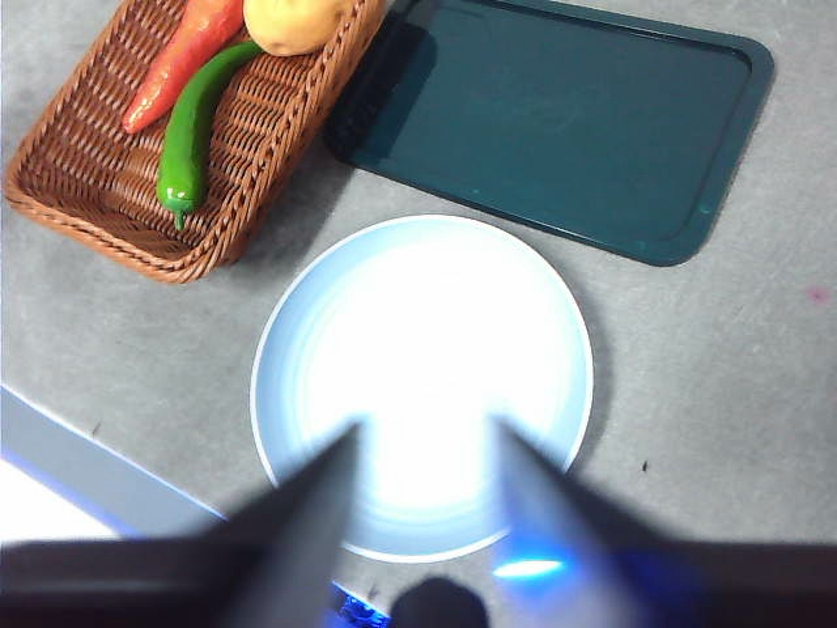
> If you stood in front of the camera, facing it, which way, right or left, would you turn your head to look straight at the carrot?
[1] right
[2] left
[1] right
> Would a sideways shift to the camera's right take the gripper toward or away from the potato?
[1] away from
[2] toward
[1] away from
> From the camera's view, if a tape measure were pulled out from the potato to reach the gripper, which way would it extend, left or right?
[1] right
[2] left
[1] right
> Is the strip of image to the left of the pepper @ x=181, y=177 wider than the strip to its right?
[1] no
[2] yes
[1] no
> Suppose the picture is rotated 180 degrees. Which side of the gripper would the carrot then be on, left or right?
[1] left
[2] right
[2] right
